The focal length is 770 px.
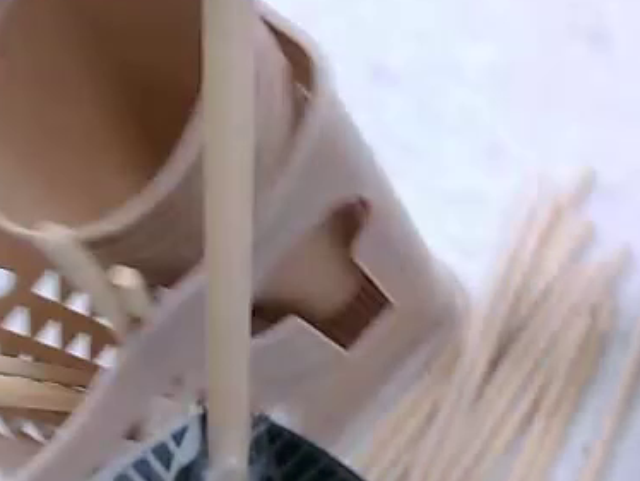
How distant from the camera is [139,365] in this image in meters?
0.187

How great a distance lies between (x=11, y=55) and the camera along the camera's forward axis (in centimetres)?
19.2

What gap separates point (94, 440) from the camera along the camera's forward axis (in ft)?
0.625

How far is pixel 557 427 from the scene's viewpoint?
0.878 ft

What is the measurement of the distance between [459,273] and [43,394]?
0.515ft

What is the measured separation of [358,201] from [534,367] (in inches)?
3.92

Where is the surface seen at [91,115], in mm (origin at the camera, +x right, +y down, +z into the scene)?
(-63, -35, 214)

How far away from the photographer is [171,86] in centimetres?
21.9

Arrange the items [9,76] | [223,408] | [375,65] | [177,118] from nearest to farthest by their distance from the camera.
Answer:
[223,408], [9,76], [177,118], [375,65]

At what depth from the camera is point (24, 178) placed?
0.639 ft

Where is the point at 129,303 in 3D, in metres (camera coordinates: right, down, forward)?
(-0.045, 0.015, 0.181)

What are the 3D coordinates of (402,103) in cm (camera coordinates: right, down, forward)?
(3.4, -5.6, 32.8)

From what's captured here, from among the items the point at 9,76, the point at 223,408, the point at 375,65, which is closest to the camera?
the point at 223,408

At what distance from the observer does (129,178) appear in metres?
0.226

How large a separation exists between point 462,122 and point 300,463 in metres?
0.225

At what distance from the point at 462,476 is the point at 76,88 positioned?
0.184 metres

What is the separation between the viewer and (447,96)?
32.1 centimetres

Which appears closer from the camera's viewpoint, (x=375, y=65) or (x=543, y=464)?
(x=543, y=464)

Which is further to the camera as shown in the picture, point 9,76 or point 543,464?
point 543,464

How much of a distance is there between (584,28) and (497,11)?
0.115ft

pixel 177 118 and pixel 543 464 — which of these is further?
pixel 543 464

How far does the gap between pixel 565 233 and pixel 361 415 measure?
0.100 meters

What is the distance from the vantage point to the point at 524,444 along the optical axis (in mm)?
270
